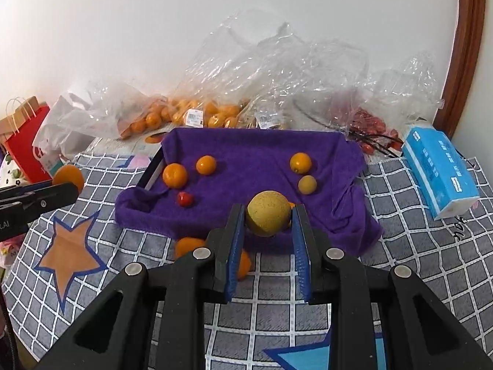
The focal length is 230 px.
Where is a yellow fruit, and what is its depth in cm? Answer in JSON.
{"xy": [269, 209], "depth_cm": 10.9}
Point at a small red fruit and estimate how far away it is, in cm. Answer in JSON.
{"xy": [185, 199], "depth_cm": 30.7}
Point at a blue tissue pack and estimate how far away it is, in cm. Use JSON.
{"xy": [444, 179], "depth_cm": 25.4}
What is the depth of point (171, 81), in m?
0.525
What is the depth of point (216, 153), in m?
0.408
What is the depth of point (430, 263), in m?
0.213
